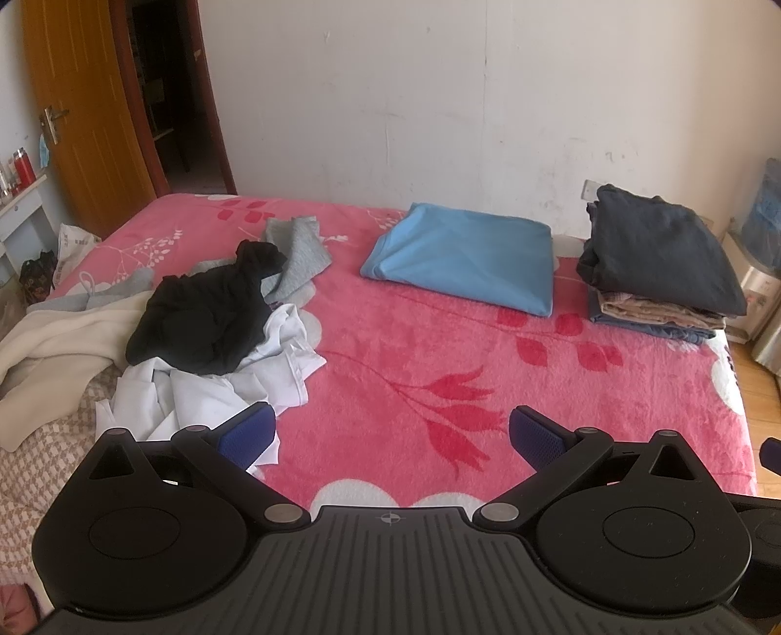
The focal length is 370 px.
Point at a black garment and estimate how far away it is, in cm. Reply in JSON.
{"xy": [201, 323], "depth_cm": 39.0}
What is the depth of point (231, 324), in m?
0.45
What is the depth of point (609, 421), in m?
0.41
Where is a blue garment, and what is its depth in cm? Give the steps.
Position in the image: (489, 259)
Endpoints: (384, 234), (552, 272)
Size in pixels = √((552 - 384)² + (272 - 234)²) = 172 px
True size ≈ 30.1 cm
Depth = focal length · true size / size in pixels = 370 · 30.1 / 172 = 64.8 cm
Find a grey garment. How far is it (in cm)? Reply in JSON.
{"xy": [142, 279], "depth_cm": 47.4}
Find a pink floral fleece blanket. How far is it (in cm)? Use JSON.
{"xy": [413, 397], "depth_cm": 45.2}
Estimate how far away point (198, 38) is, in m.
1.11
